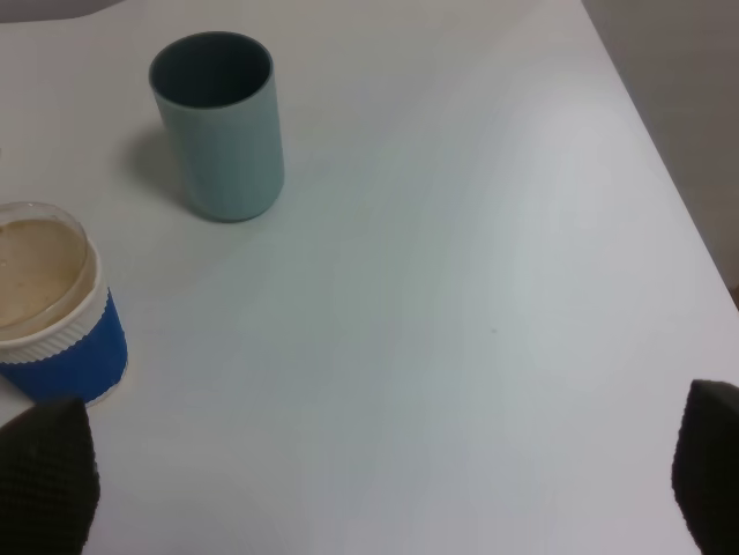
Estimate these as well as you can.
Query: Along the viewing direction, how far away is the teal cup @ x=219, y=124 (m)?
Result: 0.377 m.
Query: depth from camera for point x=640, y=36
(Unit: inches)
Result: 28.3 in.
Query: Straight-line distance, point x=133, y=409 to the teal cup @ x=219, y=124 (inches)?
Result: 6.3 in.
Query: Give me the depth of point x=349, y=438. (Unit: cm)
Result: 35.9 cm.
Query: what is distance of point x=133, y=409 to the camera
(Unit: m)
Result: 0.369 m.
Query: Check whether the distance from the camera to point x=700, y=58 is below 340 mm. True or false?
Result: False.
